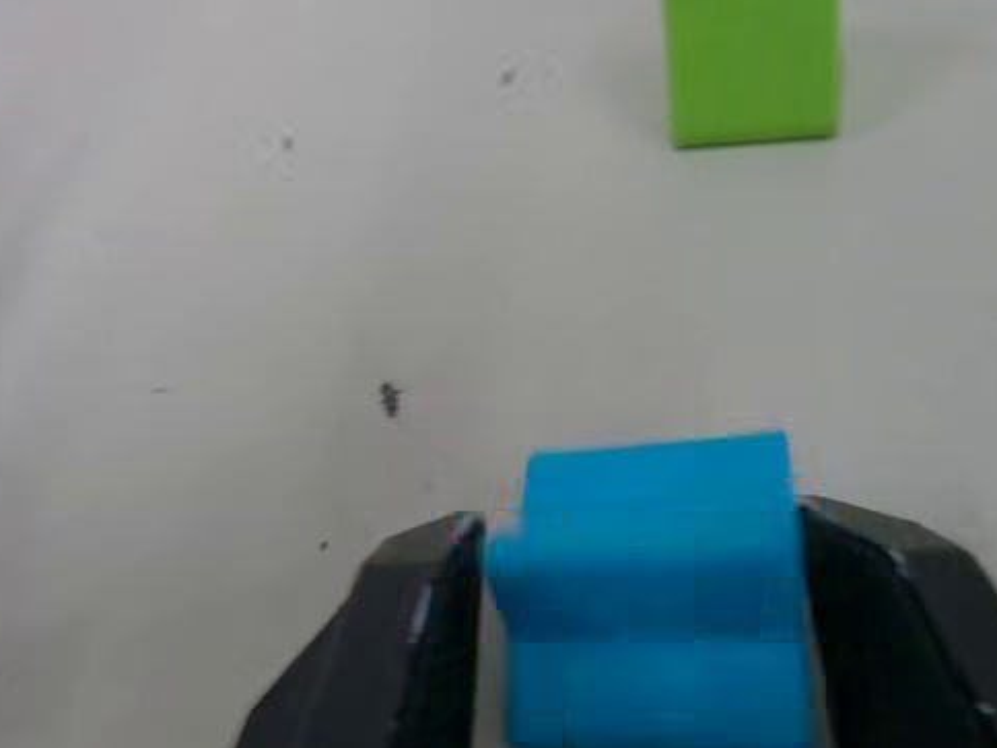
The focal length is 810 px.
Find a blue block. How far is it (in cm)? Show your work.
Position in the image: (660, 596)
Edge pixels: (505, 623), (805, 597)
Span in the image = √((805 - 505)² + (623 - 597)²) = 301 px
Physical span ≈ 3.2 cm
Distance = focal length × physical span / span in the image = 810 × 3.2 / 301 = 8.6 cm
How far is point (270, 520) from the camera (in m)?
0.122
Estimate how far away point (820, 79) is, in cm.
13.1
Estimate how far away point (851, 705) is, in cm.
8.6
